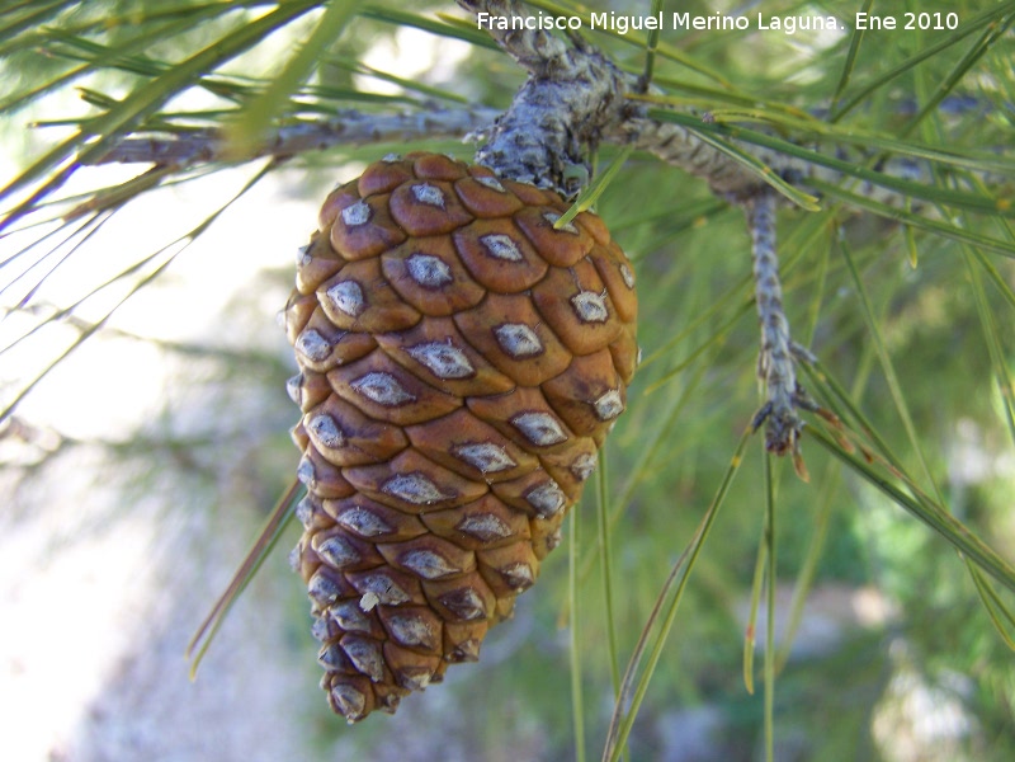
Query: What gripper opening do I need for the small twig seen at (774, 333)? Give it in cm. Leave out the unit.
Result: 0.5
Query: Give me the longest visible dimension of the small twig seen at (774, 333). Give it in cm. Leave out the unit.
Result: 5.0
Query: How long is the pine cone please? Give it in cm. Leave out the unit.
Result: 8.9
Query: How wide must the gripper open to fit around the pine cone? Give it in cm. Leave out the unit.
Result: 5.1
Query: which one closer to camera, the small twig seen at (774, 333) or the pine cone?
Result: pine cone
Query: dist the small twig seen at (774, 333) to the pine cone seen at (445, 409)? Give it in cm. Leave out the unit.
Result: 7.0
